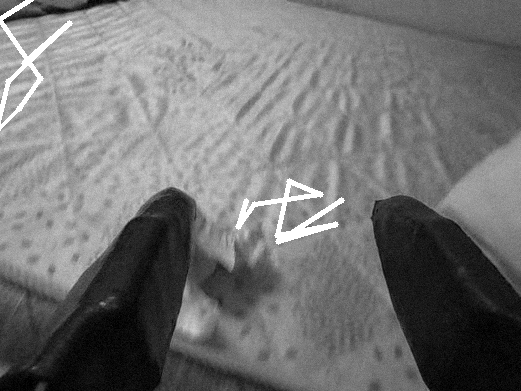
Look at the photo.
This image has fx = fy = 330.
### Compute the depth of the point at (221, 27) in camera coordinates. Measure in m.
around 0.802 metres

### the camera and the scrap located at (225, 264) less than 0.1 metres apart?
no

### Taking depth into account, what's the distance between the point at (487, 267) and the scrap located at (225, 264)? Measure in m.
around 0.147 metres

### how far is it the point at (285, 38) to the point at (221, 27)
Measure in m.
around 0.158 metres

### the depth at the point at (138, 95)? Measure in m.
around 0.461 metres

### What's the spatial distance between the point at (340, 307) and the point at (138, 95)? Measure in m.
around 0.383 metres

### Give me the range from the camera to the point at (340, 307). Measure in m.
around 0.239 metres

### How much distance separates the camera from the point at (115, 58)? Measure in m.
around 0.559 metres

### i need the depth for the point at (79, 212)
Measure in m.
around 0.276 metres

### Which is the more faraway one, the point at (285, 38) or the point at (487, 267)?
the point at (285, 38)

